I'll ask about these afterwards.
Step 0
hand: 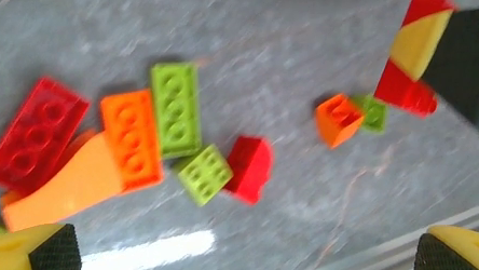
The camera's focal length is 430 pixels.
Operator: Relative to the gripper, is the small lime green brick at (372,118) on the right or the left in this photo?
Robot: right
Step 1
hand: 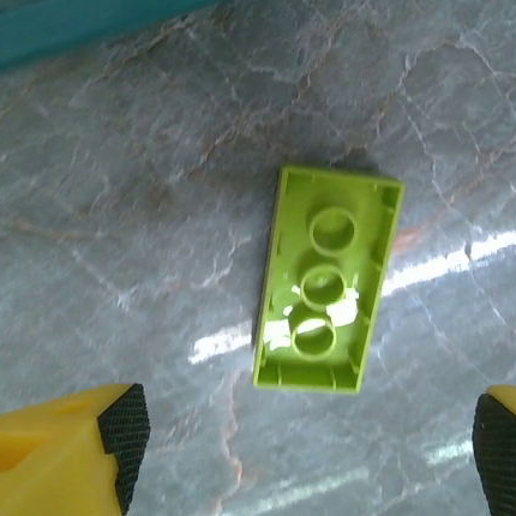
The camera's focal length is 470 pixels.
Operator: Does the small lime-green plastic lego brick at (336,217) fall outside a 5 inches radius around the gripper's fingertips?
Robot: No
